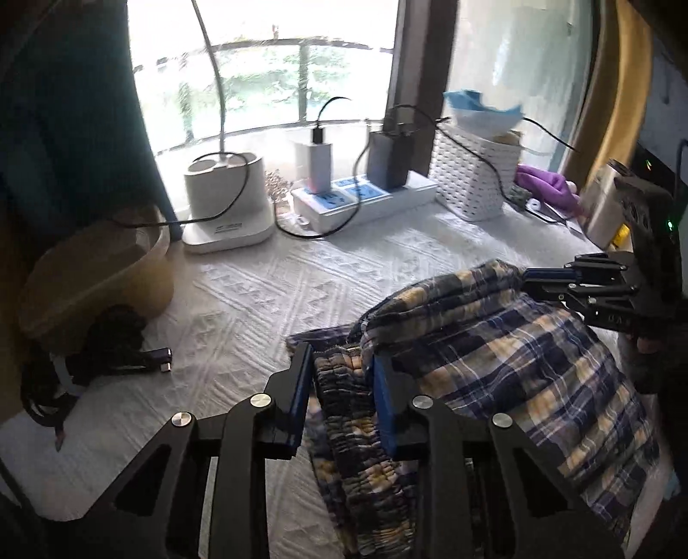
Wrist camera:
If I'm looking through this camera, how far away is the power strip near <366, 198>?
It's 28 cm away.
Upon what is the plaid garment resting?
On a white textured cover.
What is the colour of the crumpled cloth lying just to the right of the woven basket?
The crumpled cloth is purple.
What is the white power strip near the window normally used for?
It is normally used to supply electricity to several plugged-in devices at once.
